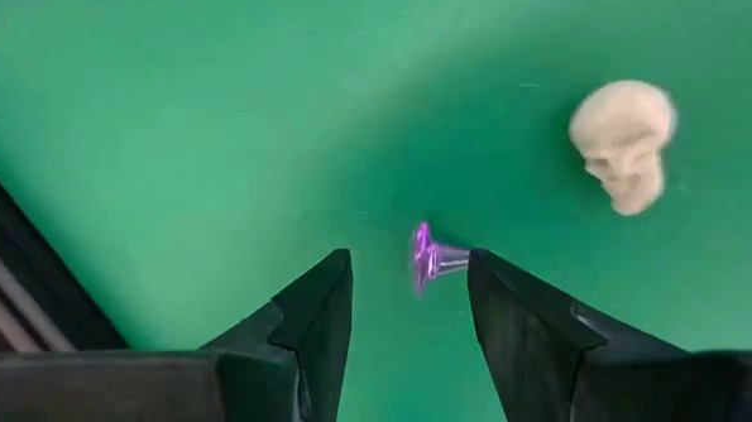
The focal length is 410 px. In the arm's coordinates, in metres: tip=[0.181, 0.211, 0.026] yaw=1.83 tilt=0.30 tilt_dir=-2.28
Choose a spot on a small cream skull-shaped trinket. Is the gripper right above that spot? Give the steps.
Small cream skull-shaped trinket: at (624, 118)
Where the gripper would land: (411, 263)
Gap right in the picture ≈ 0.050 m
Gap up in the picture ≈ 0.040 m
Picture right, in the arm's axes = (cos(yaw), sin(yaw)) = (cos(1.83), sin(1.83)) = (-0.256, 0.967)
Picture up, in the arm's axes = (-sin(yaw), cos(yaw)) = (-0.967, -0.256)
Move = gap right × picture right + gap up × picture up = 0.050 × (-0.256, 0.967) + 0.040 × (-0.967, -0.256) = (-0.051, 0.038) m
Target = tip + move = (0.181, 0.211) + (-0.051, 0.038) = (0.130, 0.249) m
Length of the move = √((-0.051)² + 0.038²) = 0.064 m
Lined up (within 0.02 m)? 0.064 ≥ 0.02, so no
